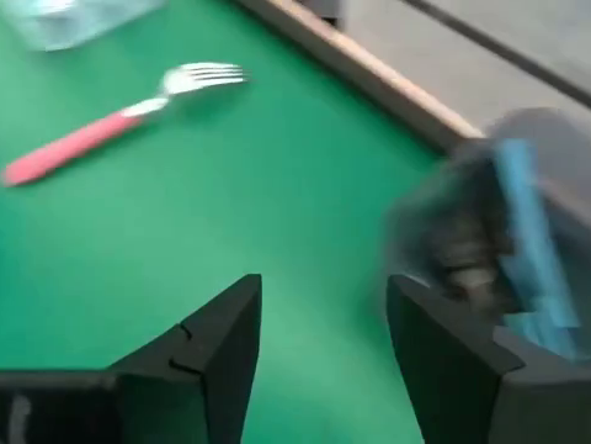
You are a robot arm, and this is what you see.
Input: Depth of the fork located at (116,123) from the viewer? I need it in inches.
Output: 11.5 inches.
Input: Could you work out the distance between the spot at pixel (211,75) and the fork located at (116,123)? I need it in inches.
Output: 3.2 inches.
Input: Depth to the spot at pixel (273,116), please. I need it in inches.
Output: 12.6 inches.
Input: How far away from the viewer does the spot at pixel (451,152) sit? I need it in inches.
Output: 12.0 inches.
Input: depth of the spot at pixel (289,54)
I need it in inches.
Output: 13.8 inches.
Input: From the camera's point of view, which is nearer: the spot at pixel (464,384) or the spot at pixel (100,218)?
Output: The spot at pixel (464,384).
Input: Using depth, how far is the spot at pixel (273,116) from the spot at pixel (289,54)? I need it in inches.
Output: 2.8 inches.
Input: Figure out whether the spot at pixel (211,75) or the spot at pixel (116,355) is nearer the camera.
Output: The spot at pixel (116,355).
